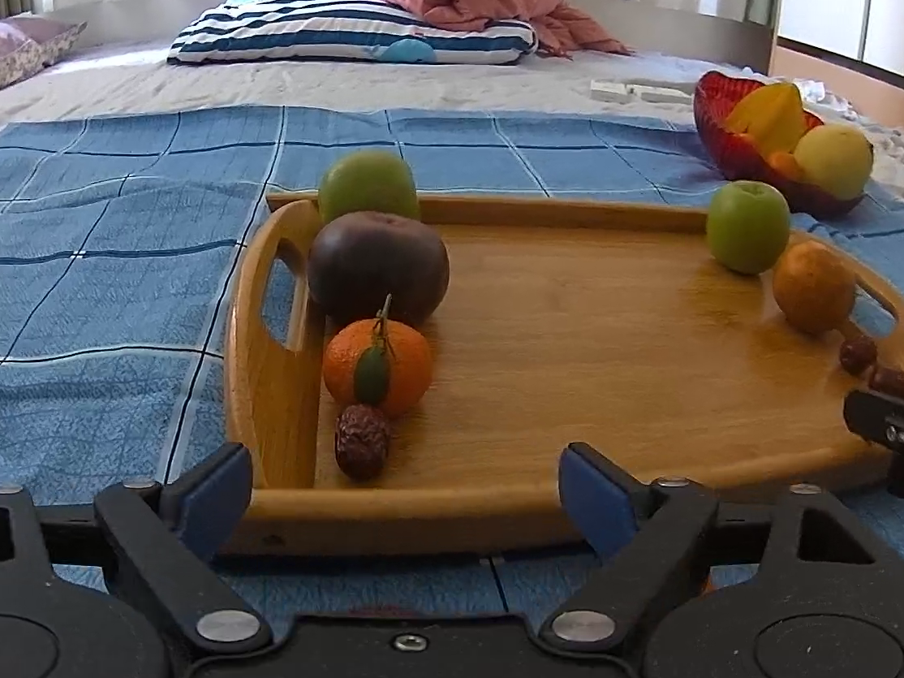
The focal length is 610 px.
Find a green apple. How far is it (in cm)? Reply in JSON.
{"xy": [368, 187], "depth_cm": 30.8}
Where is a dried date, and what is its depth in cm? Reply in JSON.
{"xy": [362, 440], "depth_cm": 19.0}
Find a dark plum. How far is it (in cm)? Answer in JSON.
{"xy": [378, 276], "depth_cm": 25.3}
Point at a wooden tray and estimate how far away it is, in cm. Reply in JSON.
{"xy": [583, 377], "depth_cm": 25.1}
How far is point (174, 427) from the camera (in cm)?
21.3
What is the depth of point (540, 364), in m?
0.258
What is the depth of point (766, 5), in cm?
147.5
